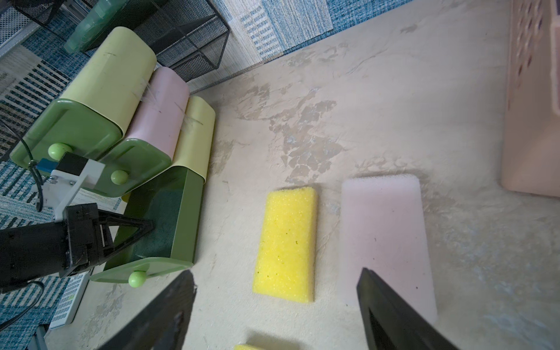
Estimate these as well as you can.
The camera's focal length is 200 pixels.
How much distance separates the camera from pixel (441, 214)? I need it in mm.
It's roughly 182 mm from the lens.
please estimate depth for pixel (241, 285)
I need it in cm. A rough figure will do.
I'd estimate 26 cm.
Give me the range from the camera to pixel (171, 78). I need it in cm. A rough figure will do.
Estimated at 39 cm.
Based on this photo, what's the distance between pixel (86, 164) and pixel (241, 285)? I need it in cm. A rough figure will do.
I'd say 26 cm.
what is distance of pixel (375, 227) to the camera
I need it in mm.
About 182 mm.
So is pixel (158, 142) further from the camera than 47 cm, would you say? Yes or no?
No
